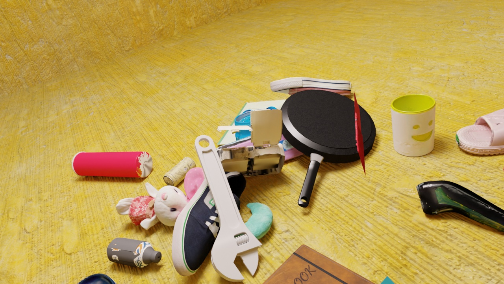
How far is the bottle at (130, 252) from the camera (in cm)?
66.4
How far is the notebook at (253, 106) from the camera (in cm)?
104.6
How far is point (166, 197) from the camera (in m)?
0.699
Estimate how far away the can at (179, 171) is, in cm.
88.0
